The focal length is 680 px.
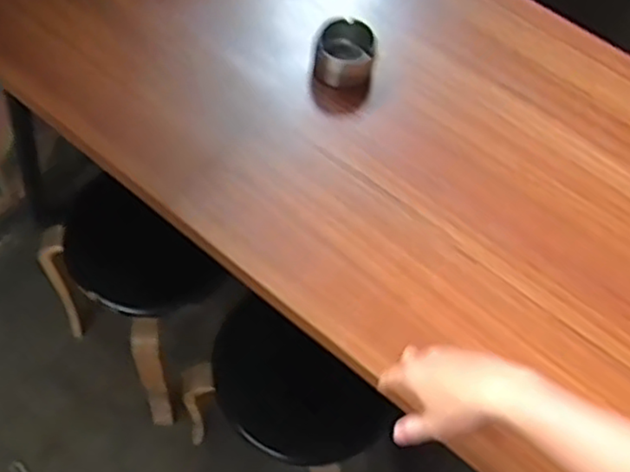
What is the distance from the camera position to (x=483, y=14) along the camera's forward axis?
97.2 centimetres

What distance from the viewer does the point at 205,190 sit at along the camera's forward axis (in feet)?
2.655

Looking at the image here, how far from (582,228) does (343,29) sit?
0.398 metres

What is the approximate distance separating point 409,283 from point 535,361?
0.158m

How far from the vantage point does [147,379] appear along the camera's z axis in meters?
1.176

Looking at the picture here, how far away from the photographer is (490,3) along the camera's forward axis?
98.5cm

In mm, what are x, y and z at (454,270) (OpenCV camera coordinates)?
(160, 39, 793)

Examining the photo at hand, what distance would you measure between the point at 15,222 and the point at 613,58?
4.384ft

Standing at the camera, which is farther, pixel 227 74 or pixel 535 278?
pixel 227 74

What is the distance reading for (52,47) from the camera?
0.879 m

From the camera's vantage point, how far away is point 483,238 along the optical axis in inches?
32.11

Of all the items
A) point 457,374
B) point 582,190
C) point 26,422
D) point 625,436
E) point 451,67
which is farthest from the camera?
point 26,422

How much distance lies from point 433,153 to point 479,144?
6.4 cm

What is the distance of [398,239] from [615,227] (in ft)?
0.881

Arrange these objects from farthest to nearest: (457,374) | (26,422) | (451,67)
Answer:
(26,422) > (451,67) > (457,374)

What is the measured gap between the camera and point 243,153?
842 millimetres

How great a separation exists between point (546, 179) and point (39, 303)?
3.616 feet

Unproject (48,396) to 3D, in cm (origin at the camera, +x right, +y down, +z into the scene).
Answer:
(-56.3, 33.8, 141.9)

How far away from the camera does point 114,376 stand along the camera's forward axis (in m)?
1.438

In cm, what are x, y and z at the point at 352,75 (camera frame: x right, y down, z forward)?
(4.8, -20.9, 88.4)

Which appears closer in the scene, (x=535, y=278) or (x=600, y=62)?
(x=535, y=278)

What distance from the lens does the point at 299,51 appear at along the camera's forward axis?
0.927 m

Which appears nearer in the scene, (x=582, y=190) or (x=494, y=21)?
(x=582, y=190)
